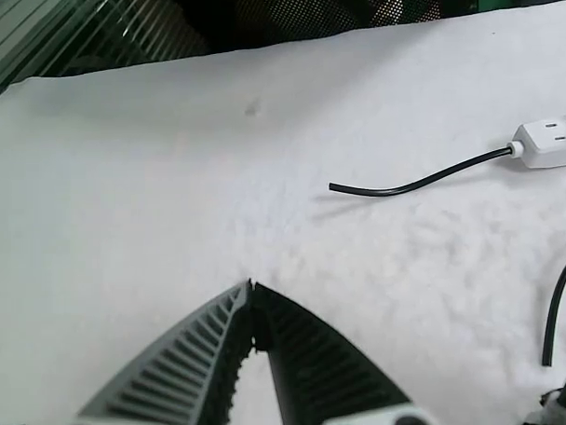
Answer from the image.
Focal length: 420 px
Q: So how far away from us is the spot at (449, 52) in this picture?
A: About 387 millimeters.
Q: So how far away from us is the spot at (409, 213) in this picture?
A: About 285 millimeters.
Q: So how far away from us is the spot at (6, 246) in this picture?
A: About 361 millimeters.
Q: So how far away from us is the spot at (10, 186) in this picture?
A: About 416 millimeters.
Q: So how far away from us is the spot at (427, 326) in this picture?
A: About 235 millimeters.
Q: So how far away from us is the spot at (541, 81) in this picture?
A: About 335 millimeters.
